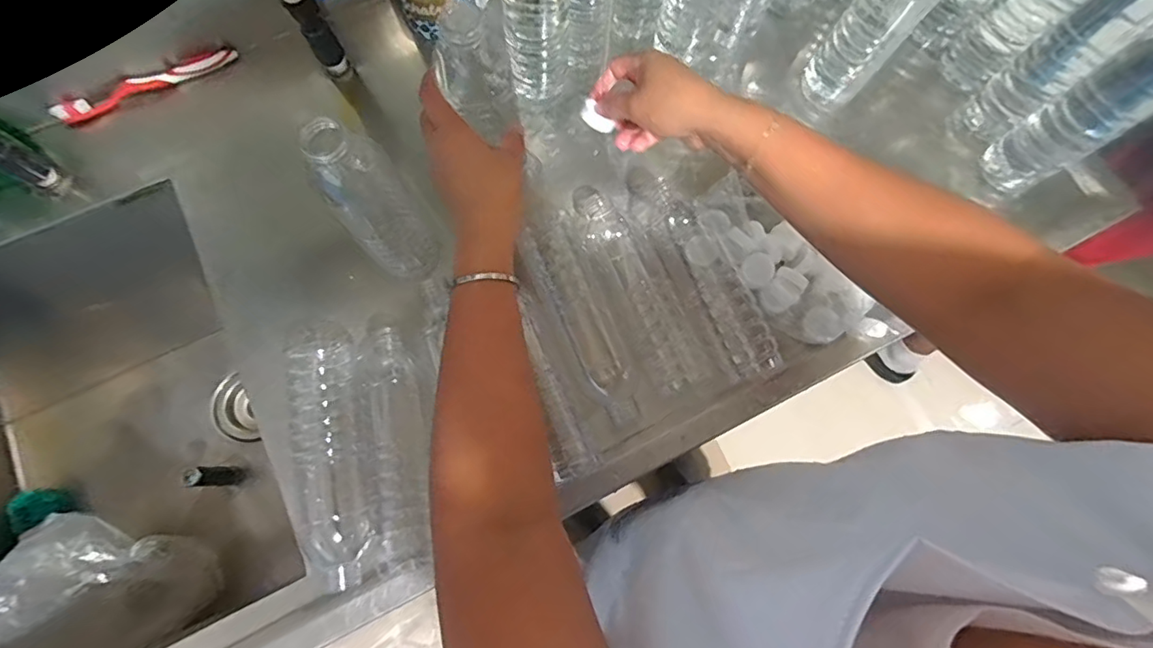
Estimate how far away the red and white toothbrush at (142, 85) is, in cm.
55.7
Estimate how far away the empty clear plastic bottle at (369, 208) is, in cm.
43.1
